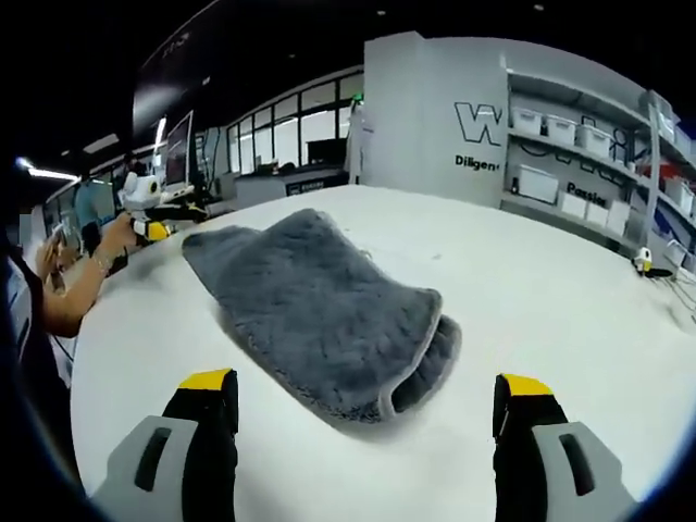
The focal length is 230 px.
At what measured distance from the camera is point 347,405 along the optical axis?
0.453ft

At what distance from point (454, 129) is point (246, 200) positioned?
8.733 feet

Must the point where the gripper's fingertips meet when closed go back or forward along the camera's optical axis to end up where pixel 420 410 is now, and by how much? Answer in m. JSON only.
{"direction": "forward", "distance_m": 0.022}

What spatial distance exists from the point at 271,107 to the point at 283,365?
585.4 cm

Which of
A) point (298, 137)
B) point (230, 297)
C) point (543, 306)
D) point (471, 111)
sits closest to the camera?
point (230, 297)

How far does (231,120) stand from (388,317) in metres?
7.217

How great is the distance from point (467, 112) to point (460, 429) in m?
2.750

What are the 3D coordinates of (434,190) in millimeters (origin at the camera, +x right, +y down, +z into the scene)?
(861, -941, 2480)

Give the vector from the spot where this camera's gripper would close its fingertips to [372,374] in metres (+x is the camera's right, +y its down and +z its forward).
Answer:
(-0.002, 0.023, 0.035)

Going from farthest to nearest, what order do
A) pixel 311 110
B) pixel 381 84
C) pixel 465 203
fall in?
pixel 311 110
pixel 381 84
pixel 465 203

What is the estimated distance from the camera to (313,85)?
321.9 centimetres

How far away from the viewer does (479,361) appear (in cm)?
18.6

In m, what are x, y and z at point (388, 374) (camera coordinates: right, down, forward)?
(0.021, 0.078, 0.161)

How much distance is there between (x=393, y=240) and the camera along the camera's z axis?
45.0 cm

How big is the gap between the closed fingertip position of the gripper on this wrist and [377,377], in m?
0.040

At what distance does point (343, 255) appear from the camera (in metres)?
0.273

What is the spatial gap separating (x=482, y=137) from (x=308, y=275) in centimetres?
257.0

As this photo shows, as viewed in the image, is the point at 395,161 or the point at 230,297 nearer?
the point at 230,297

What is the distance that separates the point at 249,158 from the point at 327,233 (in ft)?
21.278

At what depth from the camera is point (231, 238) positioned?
1.427 feet

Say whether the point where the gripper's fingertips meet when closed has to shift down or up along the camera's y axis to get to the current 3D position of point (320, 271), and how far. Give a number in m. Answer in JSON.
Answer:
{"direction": "up", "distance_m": 0.055}

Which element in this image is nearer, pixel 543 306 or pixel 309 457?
pixel 309 457

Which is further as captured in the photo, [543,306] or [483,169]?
[483,169]

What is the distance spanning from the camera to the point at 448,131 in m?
2.078

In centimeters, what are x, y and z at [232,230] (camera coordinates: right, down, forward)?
(-30.2, -9.7, 47.5)

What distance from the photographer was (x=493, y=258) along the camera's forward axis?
385mm

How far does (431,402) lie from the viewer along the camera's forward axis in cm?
15.5
